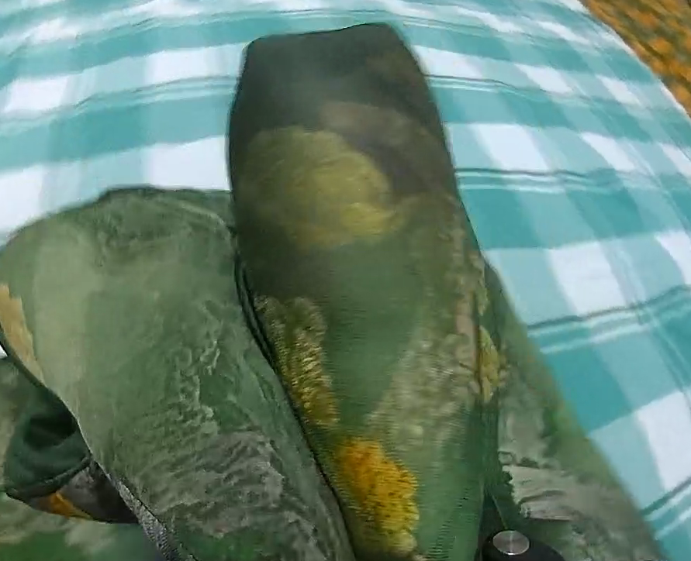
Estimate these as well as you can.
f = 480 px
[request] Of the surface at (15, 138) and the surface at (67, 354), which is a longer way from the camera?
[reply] the surface at (15, 138)
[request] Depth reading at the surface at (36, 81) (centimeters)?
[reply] 45.6 cm
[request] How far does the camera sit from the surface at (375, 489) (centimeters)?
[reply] 7.2 cm
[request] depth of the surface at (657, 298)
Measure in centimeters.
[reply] 41.5 cm
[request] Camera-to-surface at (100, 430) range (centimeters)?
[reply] 7.9 cm
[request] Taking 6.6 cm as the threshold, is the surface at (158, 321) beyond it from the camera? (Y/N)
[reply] Y
